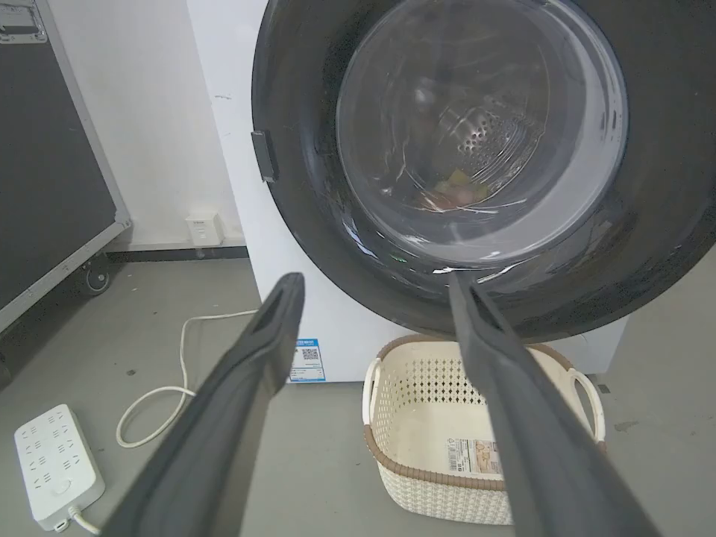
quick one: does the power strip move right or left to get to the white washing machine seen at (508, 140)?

right

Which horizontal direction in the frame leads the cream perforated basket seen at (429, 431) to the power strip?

left

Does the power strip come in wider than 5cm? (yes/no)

yes

